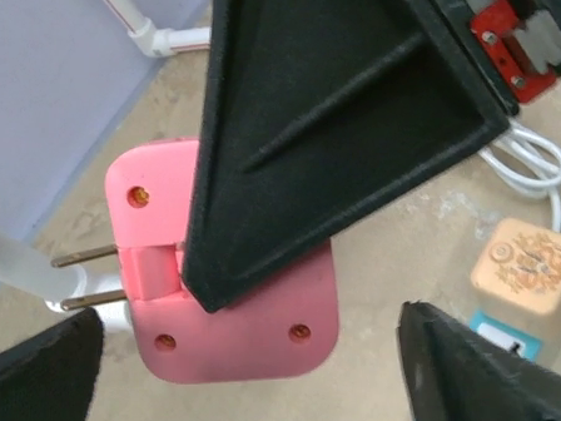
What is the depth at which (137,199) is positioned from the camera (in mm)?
139

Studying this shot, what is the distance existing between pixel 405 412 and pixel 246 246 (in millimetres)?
330

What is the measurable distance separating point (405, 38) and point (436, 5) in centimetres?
1.1

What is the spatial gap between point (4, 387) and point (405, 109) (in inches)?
3.56

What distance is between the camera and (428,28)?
98mm

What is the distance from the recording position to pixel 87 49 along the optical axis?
653 mm

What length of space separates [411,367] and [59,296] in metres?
0.274

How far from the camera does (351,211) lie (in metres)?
0.118

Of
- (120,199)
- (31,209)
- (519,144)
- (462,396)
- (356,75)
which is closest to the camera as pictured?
(462,396)

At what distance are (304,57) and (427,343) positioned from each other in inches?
2.59

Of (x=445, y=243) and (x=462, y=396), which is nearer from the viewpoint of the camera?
(x=462, y=396)

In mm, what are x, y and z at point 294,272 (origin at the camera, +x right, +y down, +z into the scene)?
(4, 16, 137)

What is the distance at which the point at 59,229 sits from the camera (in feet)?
2.077

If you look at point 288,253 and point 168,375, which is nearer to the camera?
point 288,253

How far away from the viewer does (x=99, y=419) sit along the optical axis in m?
0.499

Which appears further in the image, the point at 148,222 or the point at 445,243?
the point at 445,243

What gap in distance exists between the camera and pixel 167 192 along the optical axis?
5.35 inches

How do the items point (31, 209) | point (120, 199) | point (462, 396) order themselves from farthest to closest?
point (31, 209)
point (120, 199)
point (462, 396)

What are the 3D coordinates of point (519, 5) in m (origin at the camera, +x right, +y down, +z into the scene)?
(0.042, -0.036, 0.093)

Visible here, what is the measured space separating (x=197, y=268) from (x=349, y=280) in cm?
35.3

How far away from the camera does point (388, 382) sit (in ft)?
1.381

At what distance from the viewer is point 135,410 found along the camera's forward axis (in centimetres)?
48.9

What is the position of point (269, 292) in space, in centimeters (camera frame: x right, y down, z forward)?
(-0.3, 2.1, 13.9)
